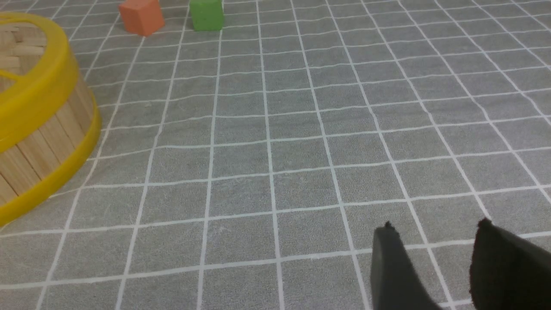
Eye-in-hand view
**Looking at this photo, what's the depth of pixel x=71, y=282?
A: 14.0 centimeters B: 24.8 centimeters C: 7.9 centimeters D: 44.0 centimeters**
B

**Looking at this photo, what's the depth of pixel x=92, y=38?
A: 50.1 centimeters B: 78.0 centimeters**
A

**Looking at this photo, what's the depth of pixel x=218, y=130?
A: 70.6 centimeters B: 35.0 centimeters C: 24.6 centimeters D: 49.7 centimeters**
B

**Looking at this photo, what's the depth of pixel x=55, y=112?
A: 29.5 centimeters B: 48.8 centimeters**
A

**Looking at this photo, what's the depth of pixel x=8, y=292?
A: 24.5 centimeters B: 12.0 centimeters**
A

